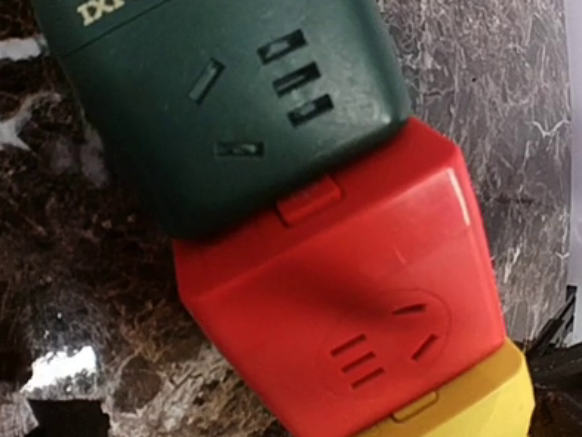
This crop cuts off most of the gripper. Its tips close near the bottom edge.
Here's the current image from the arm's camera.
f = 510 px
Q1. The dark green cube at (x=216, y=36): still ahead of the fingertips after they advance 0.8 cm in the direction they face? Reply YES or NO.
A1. YES

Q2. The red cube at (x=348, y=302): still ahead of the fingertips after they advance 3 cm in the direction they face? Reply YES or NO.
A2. NO

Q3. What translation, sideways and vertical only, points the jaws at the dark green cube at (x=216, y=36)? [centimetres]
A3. 1.8 cm to the left, then 7.4 cm up

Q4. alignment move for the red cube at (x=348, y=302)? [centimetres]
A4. 0.5 cm to the right, then 2.5 cm up

